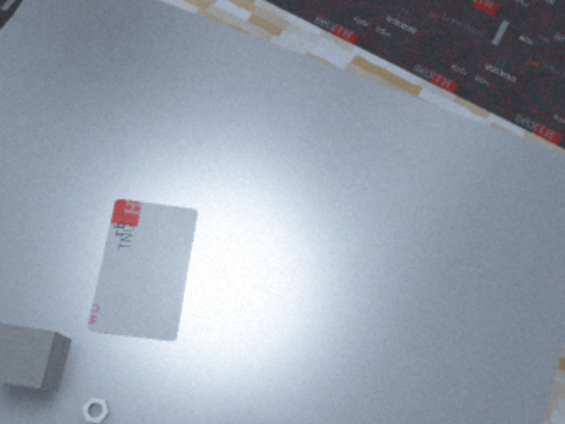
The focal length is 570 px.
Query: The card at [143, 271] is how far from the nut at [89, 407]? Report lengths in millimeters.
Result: It's about 85 millimeters.
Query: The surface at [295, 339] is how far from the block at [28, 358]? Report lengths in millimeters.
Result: It's about 150 millimeters.
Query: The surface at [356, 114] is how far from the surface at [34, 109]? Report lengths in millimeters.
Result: It's about 218 millimeters.
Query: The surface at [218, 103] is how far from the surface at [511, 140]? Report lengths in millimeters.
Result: It's about 203 millimeters.
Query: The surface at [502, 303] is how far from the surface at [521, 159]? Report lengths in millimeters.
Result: It's about 104 millimeters.
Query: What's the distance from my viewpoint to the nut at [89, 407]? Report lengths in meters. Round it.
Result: The nut at [89, 407] sits about 0.31 meters away.
